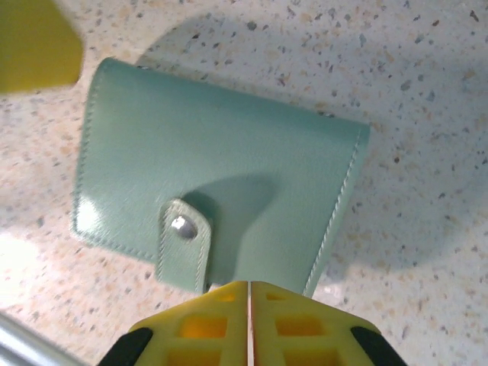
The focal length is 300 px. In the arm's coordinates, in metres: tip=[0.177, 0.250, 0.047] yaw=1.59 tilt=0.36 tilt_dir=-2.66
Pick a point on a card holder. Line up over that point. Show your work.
Card holder: pixel (221, 168)
Where the gripper would land: (258, 269)
Gap right in the picture ≈ -0.013 m
Gap up in the picture ≈ 0.038 m
Picture right, in the arm's axes = (cos(yaw), sin(yaw)) = (cos(1.59), sin(1.59)) = (-0.019, 1.000)
Picture up, in the arm's axes = (-sin(yaw), cos(yaw)) = (-1.000, -0.019)
Move = gap right × picture right + gap up × picture up = -0.013 × (-0.019, 1.000) + 0.038 × (-1.000, -0.019) = (-0.038, -0.014) m
New position = tip + move = (0.177, 0.250) + (-0.038, -0.014) = (0.139, 0.236) m
Distance to move = √((-0.038)² + (-0.014)²) = 0.040 m
Lined up before the move (within 0.02 m)? 0.040 ≥ 0.02, so no
